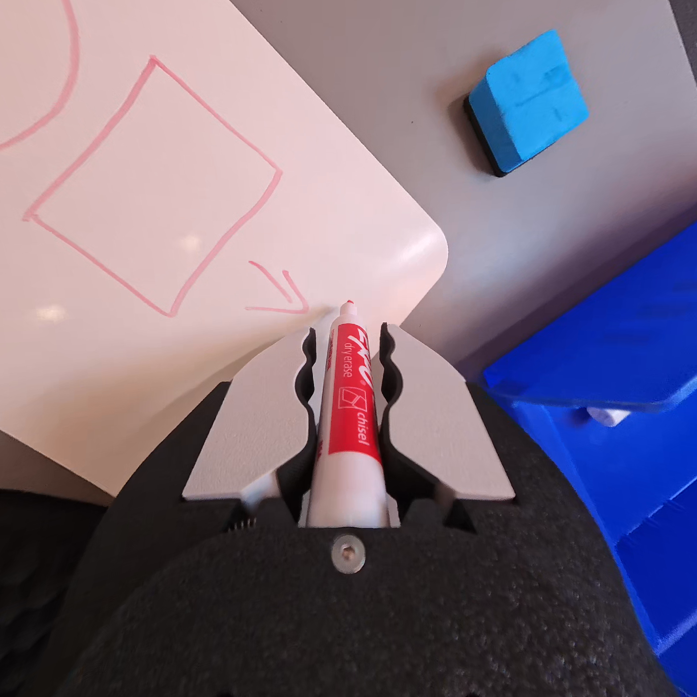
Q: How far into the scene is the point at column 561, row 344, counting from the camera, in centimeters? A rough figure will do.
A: 16 cm
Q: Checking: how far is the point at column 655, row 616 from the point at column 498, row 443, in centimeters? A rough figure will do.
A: 24 cm
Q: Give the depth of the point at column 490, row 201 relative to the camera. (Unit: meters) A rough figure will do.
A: 0.18 m
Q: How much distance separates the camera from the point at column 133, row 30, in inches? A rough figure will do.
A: 5 in
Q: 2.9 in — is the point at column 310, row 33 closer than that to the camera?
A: nope
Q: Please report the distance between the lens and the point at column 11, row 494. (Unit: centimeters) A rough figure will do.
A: 15 cm
